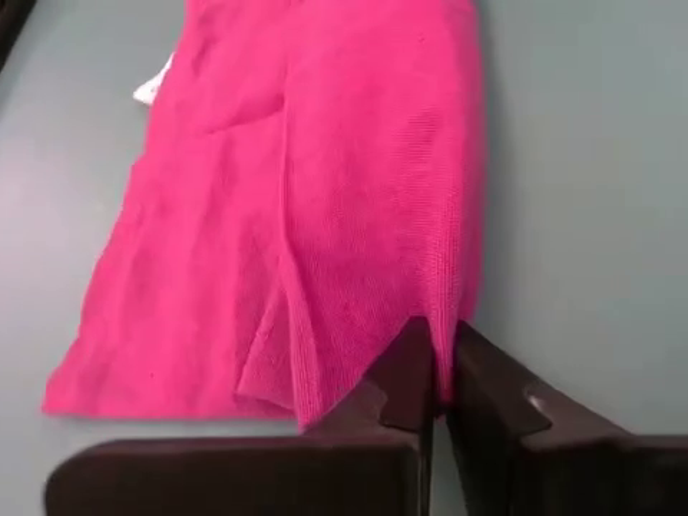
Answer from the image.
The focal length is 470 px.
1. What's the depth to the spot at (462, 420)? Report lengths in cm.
Somewhere near 8.1 cm.
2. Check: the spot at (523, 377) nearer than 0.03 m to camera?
no
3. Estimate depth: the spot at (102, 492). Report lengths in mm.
That's 39 mm.
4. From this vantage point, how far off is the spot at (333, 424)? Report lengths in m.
Its depth is about 0.061 m.
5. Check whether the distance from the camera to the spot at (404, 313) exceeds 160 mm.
no
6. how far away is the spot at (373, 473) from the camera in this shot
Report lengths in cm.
The spot at (373, 473) sits about 3.6 cm away.
